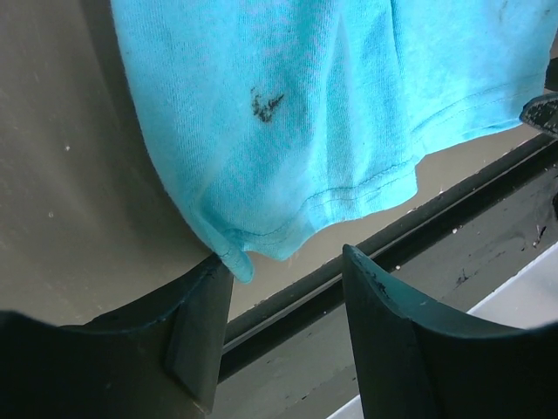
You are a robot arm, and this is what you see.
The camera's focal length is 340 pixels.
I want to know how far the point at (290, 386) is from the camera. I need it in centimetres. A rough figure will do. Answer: Depth: 23cm.
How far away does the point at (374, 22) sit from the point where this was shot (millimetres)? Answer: Approximately 125mm.
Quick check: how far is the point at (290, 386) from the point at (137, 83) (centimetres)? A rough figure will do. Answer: 21cm
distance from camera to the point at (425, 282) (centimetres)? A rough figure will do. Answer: Depth: 25cm.
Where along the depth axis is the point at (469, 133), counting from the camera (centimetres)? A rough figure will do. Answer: That's 18cm.
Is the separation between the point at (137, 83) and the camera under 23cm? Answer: yes
